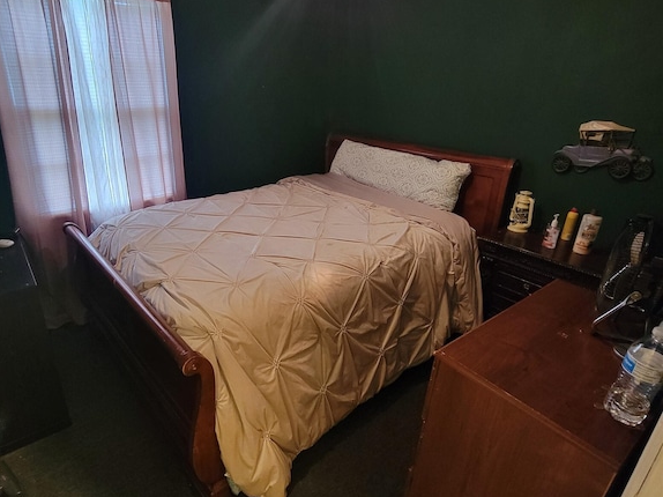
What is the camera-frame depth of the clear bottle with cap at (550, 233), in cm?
236.7
